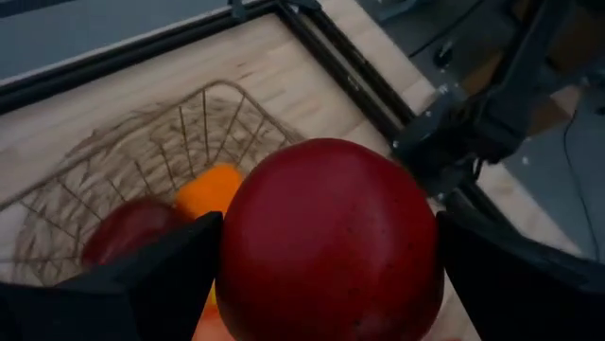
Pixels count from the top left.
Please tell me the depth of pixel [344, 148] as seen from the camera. About 0.096 m
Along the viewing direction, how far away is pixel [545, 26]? About 0.401 m
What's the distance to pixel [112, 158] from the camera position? About 0.345 m
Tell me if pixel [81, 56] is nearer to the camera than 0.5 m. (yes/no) Yes
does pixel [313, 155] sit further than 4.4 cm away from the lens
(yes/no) Yes
